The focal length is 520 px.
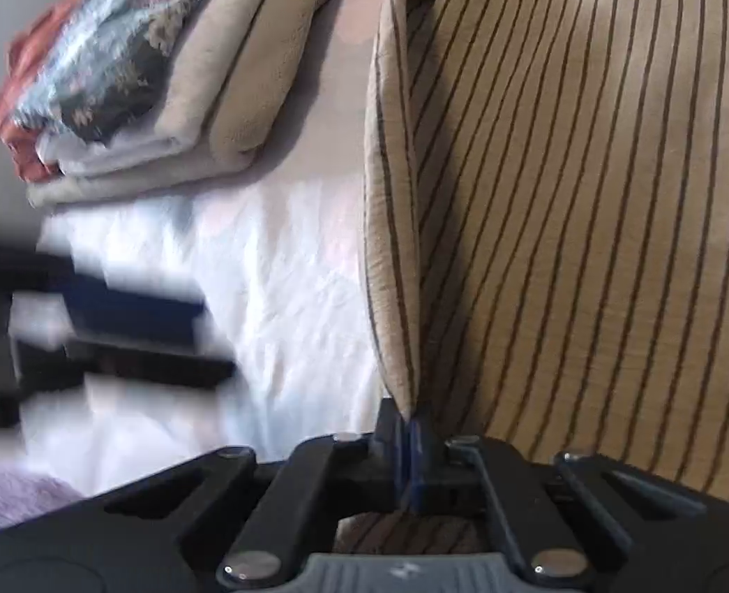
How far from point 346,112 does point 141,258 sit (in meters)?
0.21

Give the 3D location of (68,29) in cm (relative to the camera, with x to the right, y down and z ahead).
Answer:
(-29.8, -25.8, 40.6)

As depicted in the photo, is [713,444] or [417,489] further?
[713,444]

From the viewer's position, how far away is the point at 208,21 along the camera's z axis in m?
0.32

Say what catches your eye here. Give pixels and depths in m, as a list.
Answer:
- striped shirt (661, 168): 0.178 m

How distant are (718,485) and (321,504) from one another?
0.469 ft

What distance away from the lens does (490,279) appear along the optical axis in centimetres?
21.5

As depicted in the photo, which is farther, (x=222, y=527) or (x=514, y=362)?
(x=514, y=362)

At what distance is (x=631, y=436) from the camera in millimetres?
163

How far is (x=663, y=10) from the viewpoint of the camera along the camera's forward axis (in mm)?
191

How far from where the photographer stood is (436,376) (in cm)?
21.9

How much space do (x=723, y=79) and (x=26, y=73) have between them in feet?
2.10

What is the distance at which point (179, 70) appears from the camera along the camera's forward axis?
31.2 centimetres

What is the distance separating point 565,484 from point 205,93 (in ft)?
1.05

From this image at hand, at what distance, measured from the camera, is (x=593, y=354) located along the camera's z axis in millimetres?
180

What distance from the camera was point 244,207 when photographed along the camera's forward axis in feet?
1.13

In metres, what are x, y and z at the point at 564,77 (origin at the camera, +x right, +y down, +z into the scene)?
(0.093, -0.104, 0.220)
